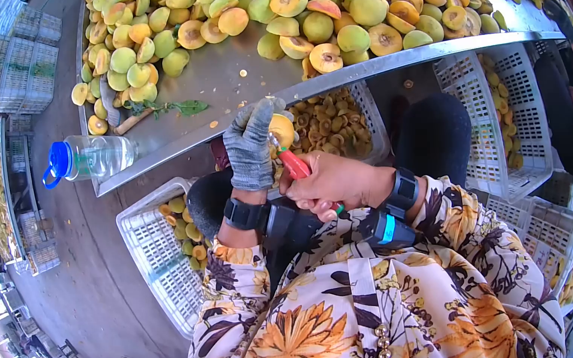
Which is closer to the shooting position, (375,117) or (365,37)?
(365,37)

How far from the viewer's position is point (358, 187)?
9.85 inches

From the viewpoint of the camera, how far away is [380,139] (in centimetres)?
48.2

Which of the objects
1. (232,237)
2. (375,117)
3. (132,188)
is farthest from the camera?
(132,188)

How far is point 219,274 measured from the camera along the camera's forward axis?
286mm

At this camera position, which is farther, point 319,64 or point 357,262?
point 319,64

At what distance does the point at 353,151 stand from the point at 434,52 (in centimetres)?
32.0

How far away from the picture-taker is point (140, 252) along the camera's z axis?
674mm

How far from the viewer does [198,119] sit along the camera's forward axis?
42.3 cm

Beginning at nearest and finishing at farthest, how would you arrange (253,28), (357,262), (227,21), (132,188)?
(357,262) < (227,21) < (253,28) < (132,188)

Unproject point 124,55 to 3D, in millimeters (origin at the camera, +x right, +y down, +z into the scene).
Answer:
(-332, -258, 342)

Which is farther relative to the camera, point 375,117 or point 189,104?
point 375,117

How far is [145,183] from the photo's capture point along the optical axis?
2.988 feet

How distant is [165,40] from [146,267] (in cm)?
72.0

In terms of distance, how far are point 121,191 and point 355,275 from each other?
113.7 centimetres

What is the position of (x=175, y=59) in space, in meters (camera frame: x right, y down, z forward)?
(-0.225, -0.248, 0.391)

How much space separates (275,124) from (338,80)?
0.457ft

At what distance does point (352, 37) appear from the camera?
32.1 cm

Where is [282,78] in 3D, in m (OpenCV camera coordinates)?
(-0.006, -0.185, 0.397)

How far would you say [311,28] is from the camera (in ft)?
1.101

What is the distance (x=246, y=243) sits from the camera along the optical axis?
11.65 inches

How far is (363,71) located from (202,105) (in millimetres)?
305

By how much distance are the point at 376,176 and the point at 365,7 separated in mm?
293
